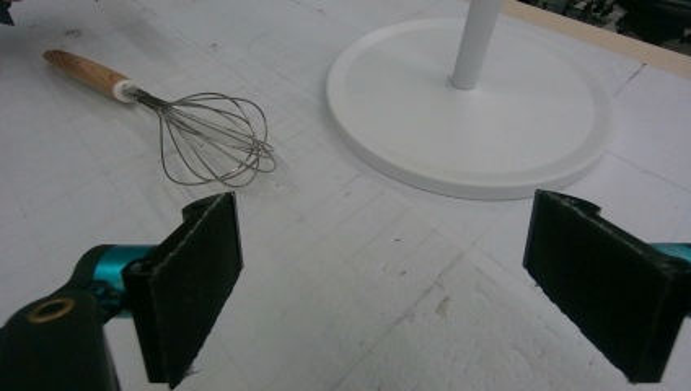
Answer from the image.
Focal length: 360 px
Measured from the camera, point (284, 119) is 25.9 cm away.
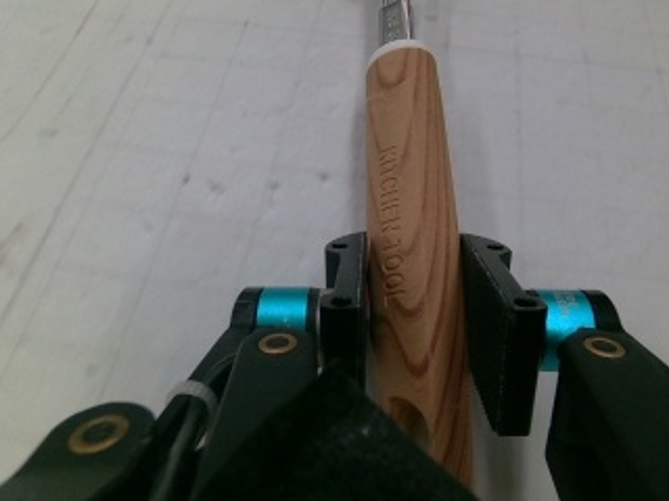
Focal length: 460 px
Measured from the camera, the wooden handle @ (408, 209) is 8.9 cm away.
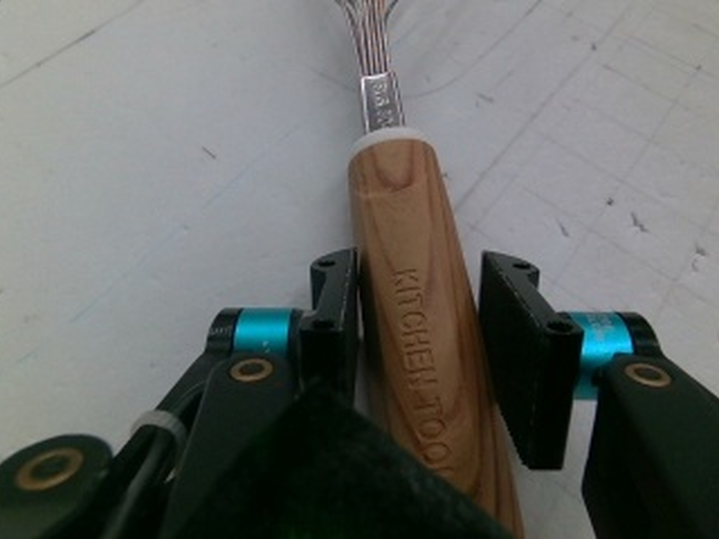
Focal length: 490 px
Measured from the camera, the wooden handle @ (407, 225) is 8.8 cm away.
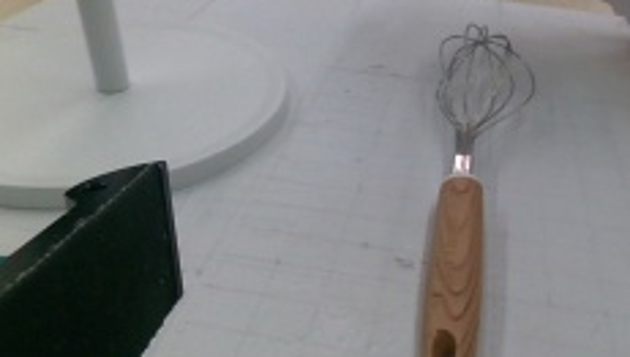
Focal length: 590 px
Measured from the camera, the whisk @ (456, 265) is 23.7 cm away.
